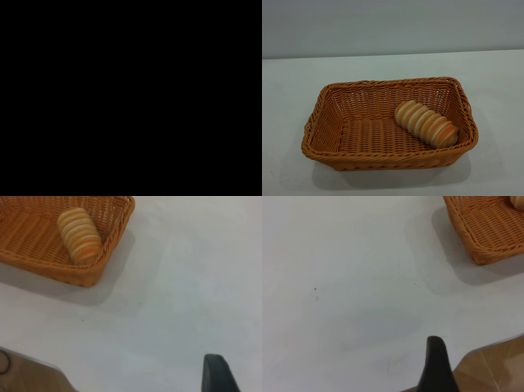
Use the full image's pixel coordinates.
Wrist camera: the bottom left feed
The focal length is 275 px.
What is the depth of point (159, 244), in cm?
56.4
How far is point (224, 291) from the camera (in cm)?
51.8
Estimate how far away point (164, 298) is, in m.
0.498
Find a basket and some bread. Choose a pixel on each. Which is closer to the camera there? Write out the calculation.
Basket: at (86, 274), depth ~ 40.4 cm
Bread: at (81, 236), depth ~ 46.8 cm
Compare the depths: 40.4 < 46.8
Closer to the camera: basket
